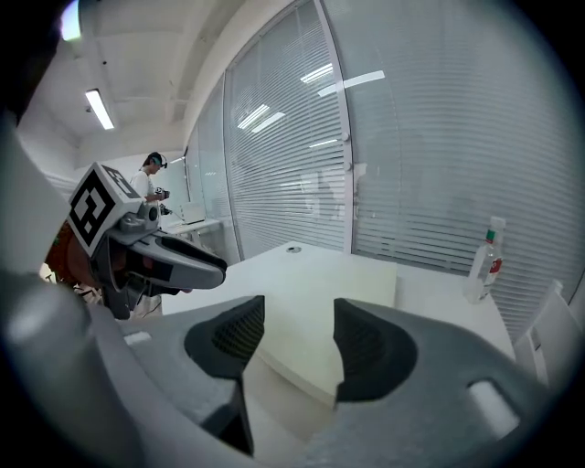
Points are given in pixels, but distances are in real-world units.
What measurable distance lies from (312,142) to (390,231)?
48.9cm

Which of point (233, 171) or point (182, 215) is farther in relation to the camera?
point (182, 215)

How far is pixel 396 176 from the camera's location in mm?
376

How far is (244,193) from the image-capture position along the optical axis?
1.017 metres

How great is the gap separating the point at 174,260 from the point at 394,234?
0.565 meters

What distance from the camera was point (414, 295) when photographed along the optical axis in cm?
26.4

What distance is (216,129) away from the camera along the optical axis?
1.169 metres

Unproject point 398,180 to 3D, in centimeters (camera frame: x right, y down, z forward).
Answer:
(34.5, -16.1, 37.4)

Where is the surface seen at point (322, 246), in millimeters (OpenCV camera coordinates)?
(139, 81, 655)

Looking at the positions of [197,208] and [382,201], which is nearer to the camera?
[382,201]

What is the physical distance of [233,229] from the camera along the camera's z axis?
129.0cm

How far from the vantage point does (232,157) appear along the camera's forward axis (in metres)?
1.032

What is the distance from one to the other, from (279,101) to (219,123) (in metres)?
0.905

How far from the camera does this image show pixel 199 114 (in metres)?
1.546

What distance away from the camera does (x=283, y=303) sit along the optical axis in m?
0.273

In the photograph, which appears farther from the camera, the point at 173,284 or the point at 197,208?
the point at 197,208

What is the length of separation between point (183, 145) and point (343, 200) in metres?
4.525
